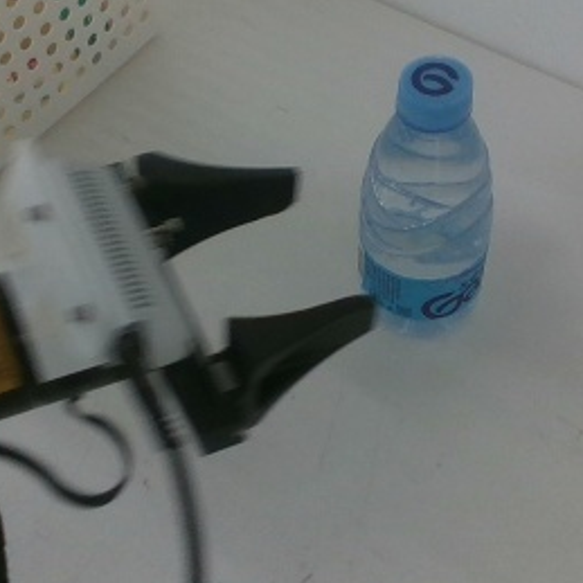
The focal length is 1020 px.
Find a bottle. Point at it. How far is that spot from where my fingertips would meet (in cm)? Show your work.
Where the fingertips would meet: pixel (316, 561), depth ~ 11.9 cm
Bottle: pixel (426, 203), depth ~ 47.4 cm
Forward = object depth - fingertip depth = 47.4 - 11.9 = 35.5 cm
Right of the fingertips ~ 7.1 cm
Down from the fingertips ~ -7.2 cm
Total distance = sqrt(forward**2 + right**2 + down**2) = sqrt(35.5**2 + 7.1**2 + (-7.2)**2) = 36.9 cm
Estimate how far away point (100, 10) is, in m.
0.63
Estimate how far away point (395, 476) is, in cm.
51.3
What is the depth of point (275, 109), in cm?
65.3
